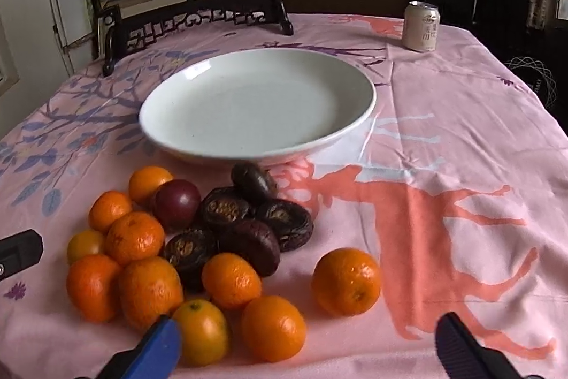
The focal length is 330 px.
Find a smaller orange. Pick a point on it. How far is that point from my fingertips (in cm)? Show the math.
Where the fingertips would meet: at (312, 316), depth ≈ 12.9 cm
Smaller orange: at (274, 324), depth ≈ 16.3 cm
Forward = object depth - fingertip depth = 16.3 - 12.9 = 3.4 cm
Right of the fingertips ≈ -1.9 cm
Down from the fingertips ≈ 1.4 cm
Straight-line distance = √(forward² + right² + down²) = √(3.4² + (-1.9)² + 1.4²) = 4.1 cm
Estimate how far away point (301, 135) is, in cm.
31.4
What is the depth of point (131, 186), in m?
0.243
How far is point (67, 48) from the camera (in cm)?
107.0
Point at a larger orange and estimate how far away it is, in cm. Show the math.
Position in the image: (345, 281)
Opposite edges: (311, 282), (381, 282)
Span in the image = 381 - 311 = 70 px
Physical span ≈ 3.9 cm
Distance from the camera = focal length × physical span / span in the image = 330 × 3.9 / 70 = 18.4 cm
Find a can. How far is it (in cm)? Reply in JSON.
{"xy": [422, 15], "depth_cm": 46.2}
